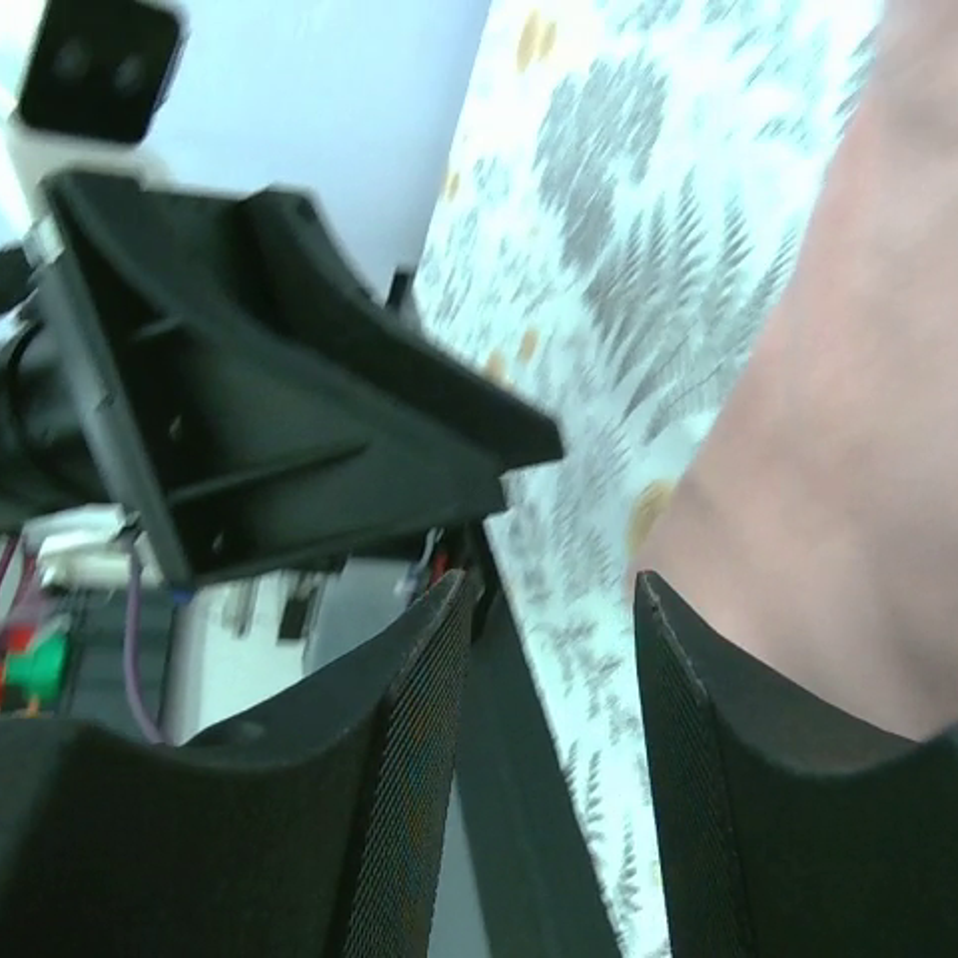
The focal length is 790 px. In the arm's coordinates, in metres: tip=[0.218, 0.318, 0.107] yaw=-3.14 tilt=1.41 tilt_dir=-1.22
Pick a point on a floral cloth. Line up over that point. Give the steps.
Floral cloth: pixel (643, 144)
Where the gripper would land: (902, 622)
Offset right in the image ≈ -0.096 m
Offset up in the image ≈ 0.216 m
Image right, in the arm's axes = (cos(yaw), sin(yaw)) = (cos(-3.14), sin(-3.14)) = (-1.000, -0.002)
Image up, in the arm's axes = (-sin(yaw), cos(yaw)) = (0.002, -1.000)
Move = offset right × image right + offset up × image up = -0.096 × (-1.000, -0.002) + 0.216 × (0.002, -1.000) = (0.096, -0.216) m
New position = tip + move = (0.218, 0.318) + (0.096, -0.216) = (0.314, 0.102) m
Distance to move = √(0.096² + (-0.216)²) = 0.236 m
Lined up before the move (within 0.02 m)? 0.236 ≥ 0.02, so no
